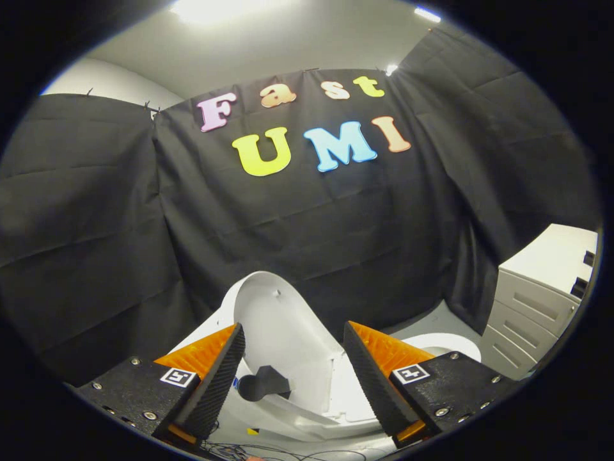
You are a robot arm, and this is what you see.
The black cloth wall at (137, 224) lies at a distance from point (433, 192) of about 172.8 centimeters.
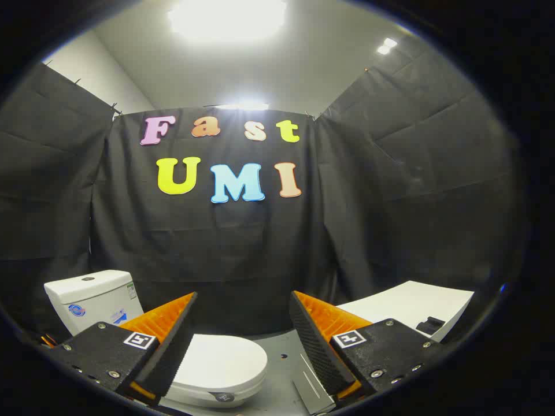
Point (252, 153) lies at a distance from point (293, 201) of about 53.5 centimeters.
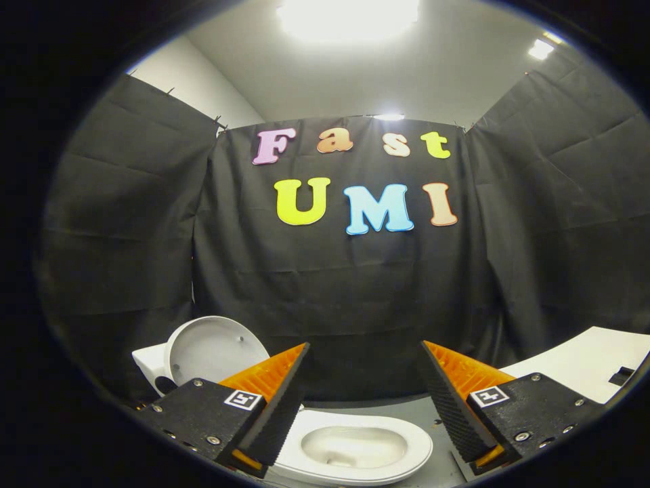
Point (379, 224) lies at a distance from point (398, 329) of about 66.2 centimeters.
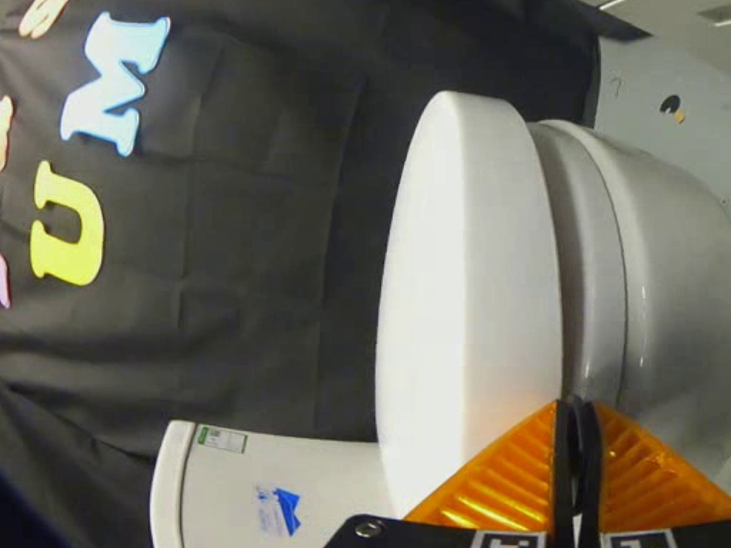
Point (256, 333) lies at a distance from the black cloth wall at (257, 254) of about 21.4 centimeters.
